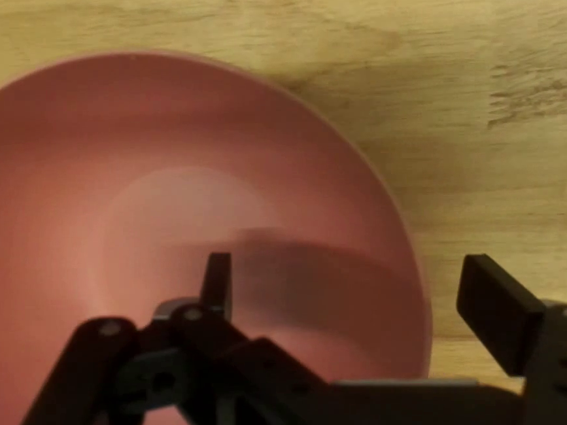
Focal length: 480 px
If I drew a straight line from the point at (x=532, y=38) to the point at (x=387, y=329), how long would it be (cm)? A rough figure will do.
around 12 cm
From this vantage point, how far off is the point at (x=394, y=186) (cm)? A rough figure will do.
around 20 cm
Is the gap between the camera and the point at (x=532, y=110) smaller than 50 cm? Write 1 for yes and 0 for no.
1
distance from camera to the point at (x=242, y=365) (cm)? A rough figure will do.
around 9 cm
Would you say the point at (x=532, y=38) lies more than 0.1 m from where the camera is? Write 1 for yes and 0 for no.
1
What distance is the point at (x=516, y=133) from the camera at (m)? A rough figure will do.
around 0.19 m
